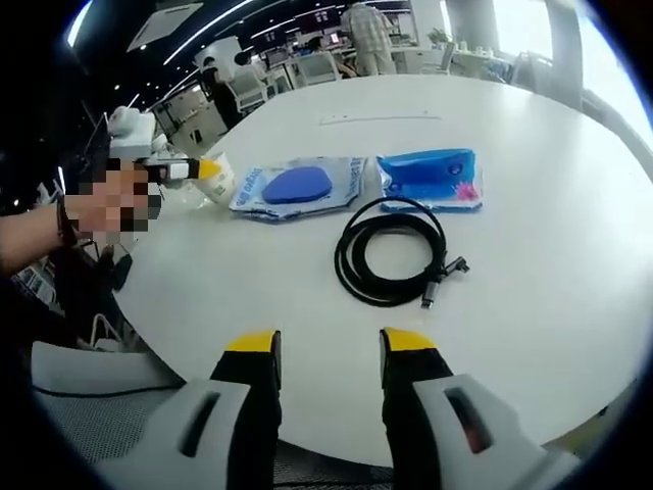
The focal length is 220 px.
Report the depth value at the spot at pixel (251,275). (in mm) around 240 millimeters
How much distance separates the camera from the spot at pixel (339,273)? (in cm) around 21.0 centimeters
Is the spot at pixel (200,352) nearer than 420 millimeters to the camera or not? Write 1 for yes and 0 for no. 1
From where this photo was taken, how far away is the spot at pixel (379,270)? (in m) around 0.203 meters
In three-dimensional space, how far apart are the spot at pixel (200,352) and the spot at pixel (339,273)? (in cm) around 18.5 centimeters
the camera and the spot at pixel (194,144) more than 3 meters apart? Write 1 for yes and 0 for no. 1
